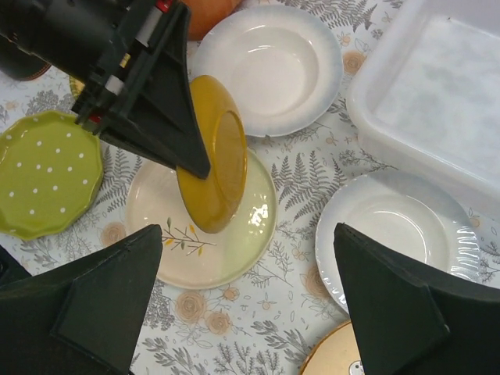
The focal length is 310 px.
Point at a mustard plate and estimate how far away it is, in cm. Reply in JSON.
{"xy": [214, 168], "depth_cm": 25.1}
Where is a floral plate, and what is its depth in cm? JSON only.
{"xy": [227, 255], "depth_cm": 40.4}
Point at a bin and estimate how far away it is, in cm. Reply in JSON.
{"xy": [437, 86], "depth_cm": 42.3}
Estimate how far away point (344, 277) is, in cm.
13.2
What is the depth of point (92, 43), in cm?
17.6
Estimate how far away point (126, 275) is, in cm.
10.6
